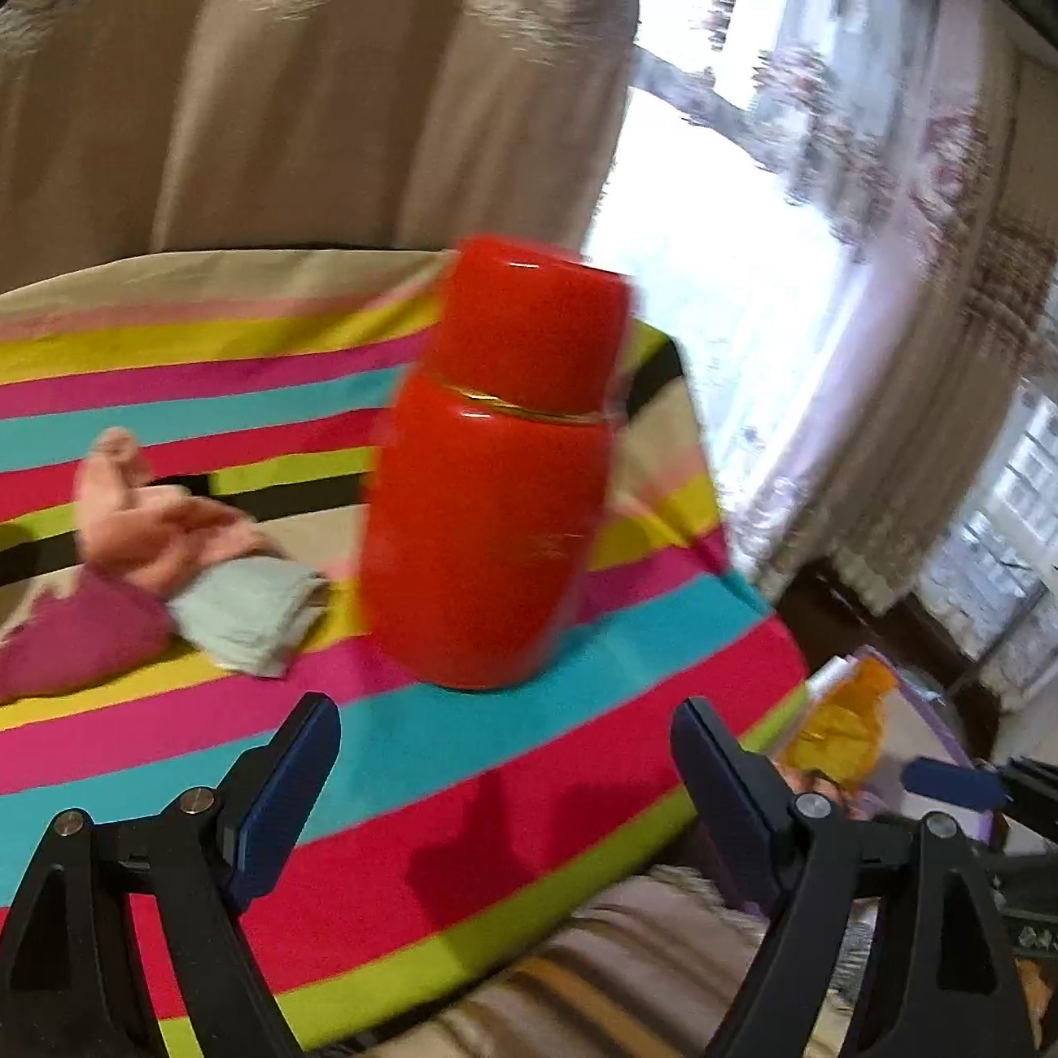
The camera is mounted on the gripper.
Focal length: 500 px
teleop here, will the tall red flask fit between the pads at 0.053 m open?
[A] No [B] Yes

A

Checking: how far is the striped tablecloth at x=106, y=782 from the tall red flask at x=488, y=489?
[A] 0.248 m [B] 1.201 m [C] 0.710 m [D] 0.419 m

A

